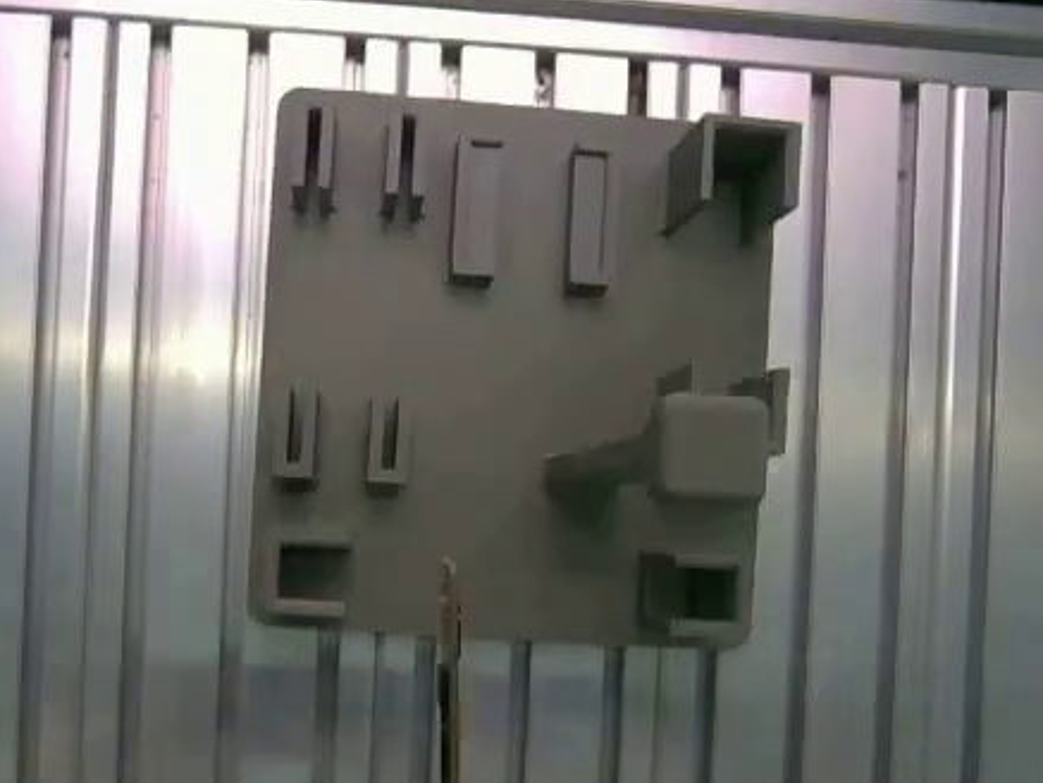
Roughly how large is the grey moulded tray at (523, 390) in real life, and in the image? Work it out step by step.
True size: about 21.6 cm
Edge pixels: (509, 639), (540, 110)
Apparent size = sqrt((540 - 509)^2 + (639 - 110)^2) = 530 px
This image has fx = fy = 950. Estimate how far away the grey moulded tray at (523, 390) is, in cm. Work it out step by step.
Distance from the camera = focal length * true size / apparent size = 950 * 21.6 / 530 = 38.7 cm
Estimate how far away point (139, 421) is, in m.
0.383
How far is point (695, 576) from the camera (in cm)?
37.4
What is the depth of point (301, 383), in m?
0.379
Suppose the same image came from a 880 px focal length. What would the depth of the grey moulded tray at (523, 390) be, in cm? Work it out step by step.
Distance from the camera = focal length * true size / apparent size = 880 * 21.6 / 530 = 35.9 cm
